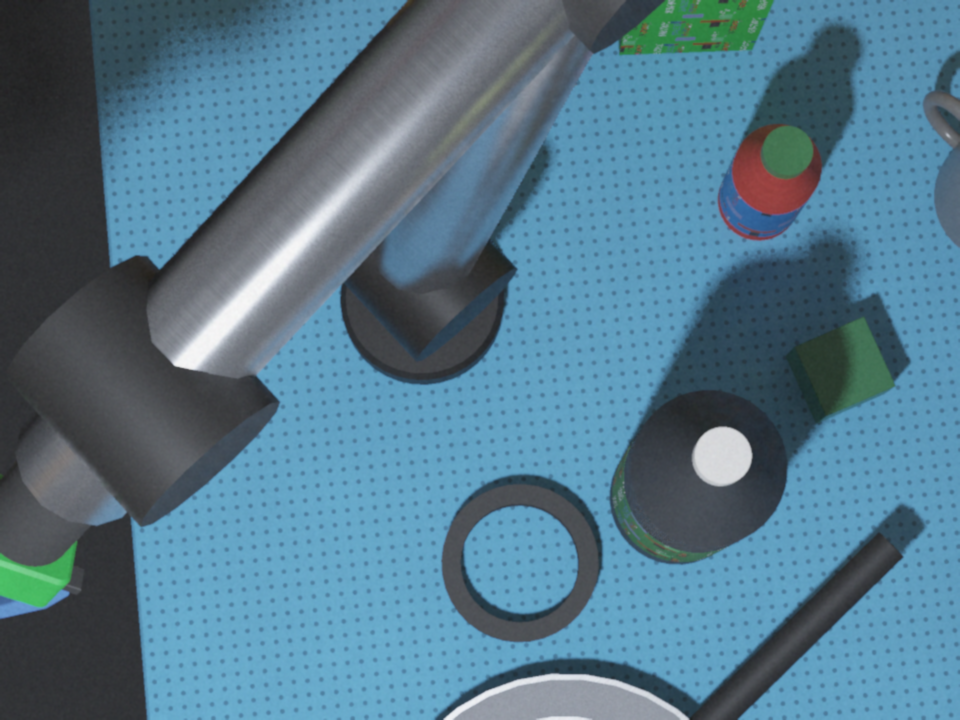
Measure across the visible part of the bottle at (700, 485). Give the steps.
True size ≈ 8.6 cm
Endpoints: (658, 409), (733, 543)
Size in pixels = √((733 − 658)² + (543 − 409)²) = 154 px
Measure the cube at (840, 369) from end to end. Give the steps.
True size ≈ 5.6 cm
Endpoints: (800, 387), (880, 352)
Size in pixels = √((880 − 800)² + (387 − 352)²) = 87 px
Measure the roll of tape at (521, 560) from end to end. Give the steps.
True size ≈ 10.0 cm
Endpoints: (464, 619), (574, 508)
Size in pixels = √((574 − 464)² + (619 − 508)²) = 156 px
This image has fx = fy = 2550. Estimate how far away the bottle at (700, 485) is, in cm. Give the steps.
Distance from the camera = focal length × true size / size in pixels = 2550 × 8.6 / 154 = 142.4 cm
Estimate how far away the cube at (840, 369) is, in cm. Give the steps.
Distance from the camera = focal length × true size / size in pixels = 2550 × 5.6 / 87 = 164.1 cm
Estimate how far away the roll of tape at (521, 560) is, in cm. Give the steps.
Distance from the camera = focal length × true size / size in pixels = 2550 × 10.0 / 156 = 163.5 cm
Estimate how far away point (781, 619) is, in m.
1.65
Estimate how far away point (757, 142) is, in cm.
155.8
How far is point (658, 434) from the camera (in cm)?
141.5
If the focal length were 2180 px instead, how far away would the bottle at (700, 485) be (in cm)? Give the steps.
Distance from the camera = focal length × true size / size in pixels = 2180 × 8.6 / 154 = 121.7 cm
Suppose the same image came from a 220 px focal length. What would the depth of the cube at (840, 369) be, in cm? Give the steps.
Distance from the camera = focal length × true size / size in pixels = 220 × 5.6 / 87 = 14.2 cm
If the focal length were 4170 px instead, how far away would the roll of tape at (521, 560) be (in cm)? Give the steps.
Distance from the camera = focal length × true size / size in pixels = 4170 × 10.0 / 156 = 267.3 cm
